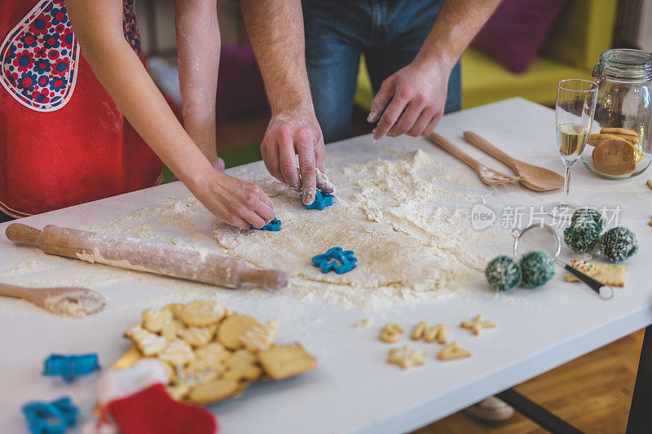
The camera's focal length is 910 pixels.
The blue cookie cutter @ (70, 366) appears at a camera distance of 105 centimetres.
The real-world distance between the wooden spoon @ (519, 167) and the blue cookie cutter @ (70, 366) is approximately 78 centimetres.
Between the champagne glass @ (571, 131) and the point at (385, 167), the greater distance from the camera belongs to the point at (385, 167).
